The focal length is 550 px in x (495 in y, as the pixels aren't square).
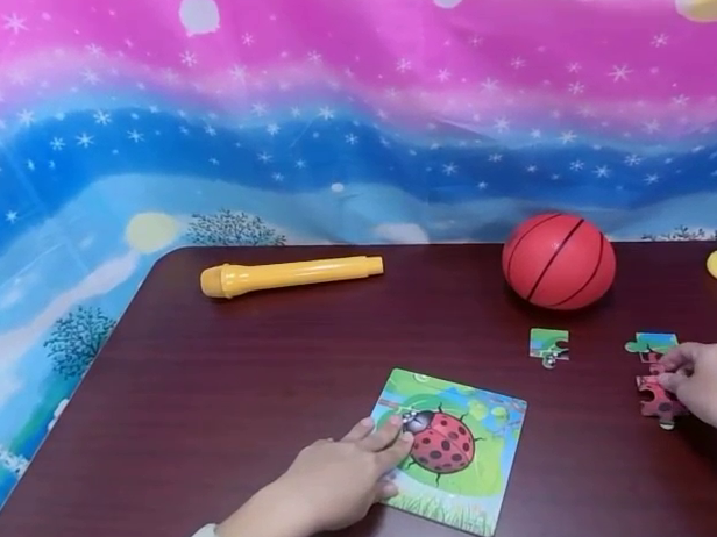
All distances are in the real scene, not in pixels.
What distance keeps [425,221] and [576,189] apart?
193 millimetres

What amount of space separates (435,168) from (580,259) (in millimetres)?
197

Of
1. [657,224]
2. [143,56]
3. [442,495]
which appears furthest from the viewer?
[657,224]

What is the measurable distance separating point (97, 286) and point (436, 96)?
1.620ft

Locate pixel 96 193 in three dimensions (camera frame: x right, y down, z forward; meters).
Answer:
(-0.319, -0.104, 0.691)

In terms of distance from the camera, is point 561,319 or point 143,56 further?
point 561,319

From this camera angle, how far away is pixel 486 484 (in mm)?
507

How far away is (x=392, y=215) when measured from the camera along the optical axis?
2.421ft

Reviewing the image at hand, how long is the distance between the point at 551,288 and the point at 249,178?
388 millimetres

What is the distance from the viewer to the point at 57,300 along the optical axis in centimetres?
66.0

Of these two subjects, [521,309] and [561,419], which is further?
[521,309]

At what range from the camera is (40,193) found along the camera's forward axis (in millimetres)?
618

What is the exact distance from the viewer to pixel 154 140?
66.8cm

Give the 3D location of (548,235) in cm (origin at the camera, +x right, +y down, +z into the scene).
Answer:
(21.0, -4.1, 58.7)

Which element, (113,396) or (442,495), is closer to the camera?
(442,495)

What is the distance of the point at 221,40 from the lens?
0.541 meters

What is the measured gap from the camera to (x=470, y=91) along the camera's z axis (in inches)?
21.10

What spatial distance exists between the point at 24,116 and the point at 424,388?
53.1 cm

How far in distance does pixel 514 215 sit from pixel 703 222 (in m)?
0.252

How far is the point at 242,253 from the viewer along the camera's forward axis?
2.700 feet

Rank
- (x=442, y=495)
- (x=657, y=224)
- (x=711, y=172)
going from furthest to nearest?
(x=657, y=224), (x=711, y=172), (x=442, y=495)

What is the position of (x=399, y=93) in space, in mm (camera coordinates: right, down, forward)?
(42, -195, 535)

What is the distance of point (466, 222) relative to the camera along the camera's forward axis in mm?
709
